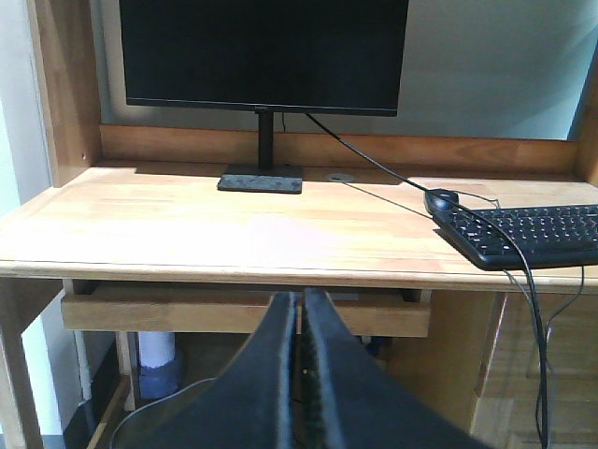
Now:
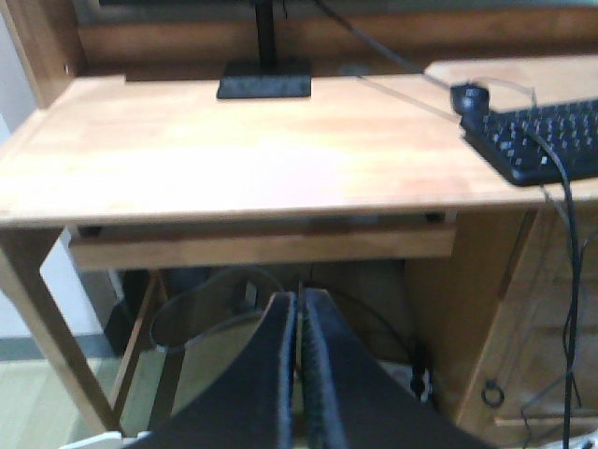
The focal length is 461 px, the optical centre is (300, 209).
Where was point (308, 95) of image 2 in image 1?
[299, 193]
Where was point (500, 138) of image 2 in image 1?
[467, 230]
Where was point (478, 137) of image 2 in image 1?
[448, 228]
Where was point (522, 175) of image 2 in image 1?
[487, 258]
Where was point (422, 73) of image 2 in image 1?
[401, 181]
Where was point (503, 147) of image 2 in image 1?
[470, 236]
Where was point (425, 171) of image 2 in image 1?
[402, 253]
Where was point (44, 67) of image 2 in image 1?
[66, 151]
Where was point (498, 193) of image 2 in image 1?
[467, 273]
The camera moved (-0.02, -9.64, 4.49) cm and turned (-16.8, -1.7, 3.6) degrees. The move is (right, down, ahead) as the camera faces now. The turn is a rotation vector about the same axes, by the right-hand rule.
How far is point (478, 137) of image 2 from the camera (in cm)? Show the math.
Same point in image 1: (448, 228)
Lens distortion: small
Without the rotation = (448, 228) rotated by (16.8, 1.7, -3.6) degrees = (465, 79)
Parallax in y = 79 - 137 = -58 px
Pixels from centre = 79 - 209 = -130 px
Depth = (focal length * move down - pixels from centre * move ahead) / parallax = (461 * (-9.64) - (-130) * 4.49) / (-58) = (-4444.04 - (-583.7)) / (-58) = -3860.34 / (-58) = 66.6 cm
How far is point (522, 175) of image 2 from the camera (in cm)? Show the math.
Same point in image 1: (487, 258)
Lens distortion: small
Without the rotation = (487, 258) rotated by (16.8, 1.7, -3.6) degrees = (505, 109)
Parallax in y = 109 - 175 = -66 px
Pixels from centre = 109 - 209 = -100 px
Depth = (focal length * move down - pixels from centre * move ahead) / parallax = (461 * (-9.64) - (-100) * 4.49) / (-66) = (-4444.04 - (-449)) / (-66) = -3995.04 / (-66) = 60.5 cm
